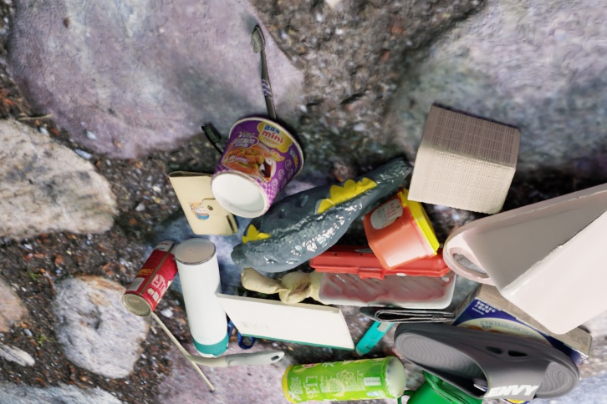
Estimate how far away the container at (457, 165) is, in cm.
91.0
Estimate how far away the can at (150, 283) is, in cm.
124.9
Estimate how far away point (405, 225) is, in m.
0.966
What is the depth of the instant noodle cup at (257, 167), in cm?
102.5
